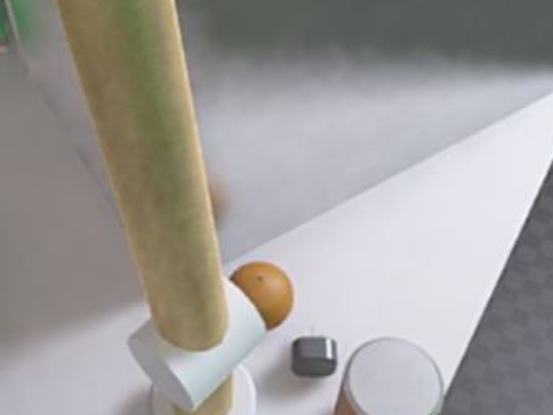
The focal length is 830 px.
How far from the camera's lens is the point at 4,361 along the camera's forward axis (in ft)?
2.393

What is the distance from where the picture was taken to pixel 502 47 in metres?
0.789

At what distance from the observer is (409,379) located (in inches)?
24.42

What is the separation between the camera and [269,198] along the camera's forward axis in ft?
2.456

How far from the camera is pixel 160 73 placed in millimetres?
375

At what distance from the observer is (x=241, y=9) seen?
0.539 m

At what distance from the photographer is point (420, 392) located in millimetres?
615

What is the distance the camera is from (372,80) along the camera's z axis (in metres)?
0.700

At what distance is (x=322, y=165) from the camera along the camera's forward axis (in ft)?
2.491
